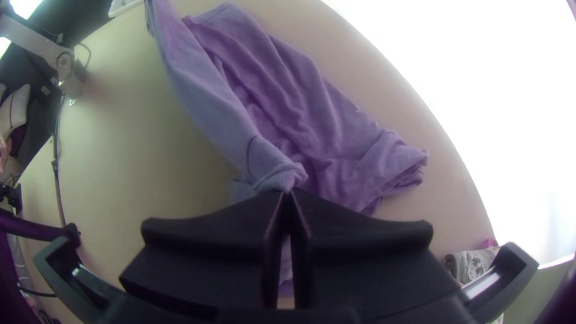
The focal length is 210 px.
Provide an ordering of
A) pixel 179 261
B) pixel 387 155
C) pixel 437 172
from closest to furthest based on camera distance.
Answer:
pixel 179 261, pixel 387 155, pixel 437 172

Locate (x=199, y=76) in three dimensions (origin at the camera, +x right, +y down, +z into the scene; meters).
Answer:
(-0.074, -0.051, 0.155)

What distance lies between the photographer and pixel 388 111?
340 millimetres

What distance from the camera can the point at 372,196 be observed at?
0.245 metres

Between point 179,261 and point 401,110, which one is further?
point 401,110

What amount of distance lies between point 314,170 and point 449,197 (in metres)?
0.276

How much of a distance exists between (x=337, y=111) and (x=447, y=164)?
25.4 cm

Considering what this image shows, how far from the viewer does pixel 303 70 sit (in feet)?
1.074

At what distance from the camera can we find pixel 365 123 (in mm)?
298

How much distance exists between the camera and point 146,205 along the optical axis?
0.229m

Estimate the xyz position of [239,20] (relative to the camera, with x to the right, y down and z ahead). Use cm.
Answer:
(-10.0, -23.7, 36.2)

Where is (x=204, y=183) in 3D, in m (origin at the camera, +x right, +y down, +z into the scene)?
(-0.112, 0.061, 0.255)

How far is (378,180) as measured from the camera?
22.6 centimetres

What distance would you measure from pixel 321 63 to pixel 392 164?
226 millimetres

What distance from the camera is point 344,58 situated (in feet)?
1.249

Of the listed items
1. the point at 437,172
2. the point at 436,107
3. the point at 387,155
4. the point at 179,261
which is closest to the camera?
the point at 179,261

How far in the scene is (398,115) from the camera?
0.340 m

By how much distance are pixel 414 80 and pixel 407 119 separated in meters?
0.128

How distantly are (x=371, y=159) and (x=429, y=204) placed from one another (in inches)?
6.35

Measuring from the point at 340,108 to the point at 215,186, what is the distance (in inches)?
8.52

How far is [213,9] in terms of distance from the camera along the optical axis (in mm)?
406

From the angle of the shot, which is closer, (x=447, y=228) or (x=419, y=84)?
(x=447, y=228)

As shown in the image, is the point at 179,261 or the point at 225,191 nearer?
the point at 179,261
